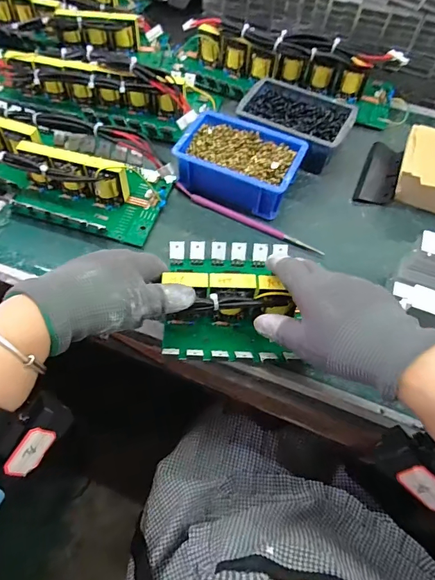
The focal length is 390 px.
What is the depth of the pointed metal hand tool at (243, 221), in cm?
48.0
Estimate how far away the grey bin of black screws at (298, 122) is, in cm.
53.3
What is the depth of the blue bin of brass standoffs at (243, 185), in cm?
49.4
